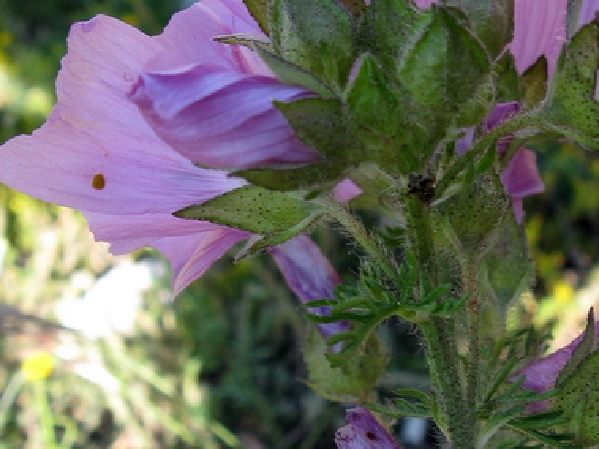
The veined petal at column 101, row 136 has a depth from the camera of 17.7 cm.
